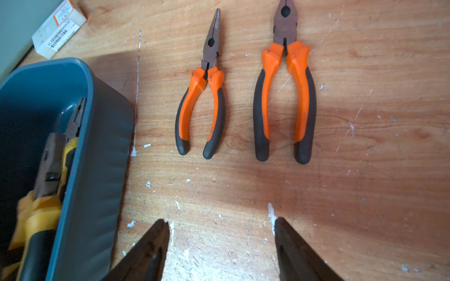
### If a grasp were aimed at the exact centre of this view, on which side of the gripper would the teal storage box at (43, 90) be, left or right?
left

### If a left-to-right scan line sweeps across the photo, does it pass the gripper after or before the pliers at (285, 44)?
before

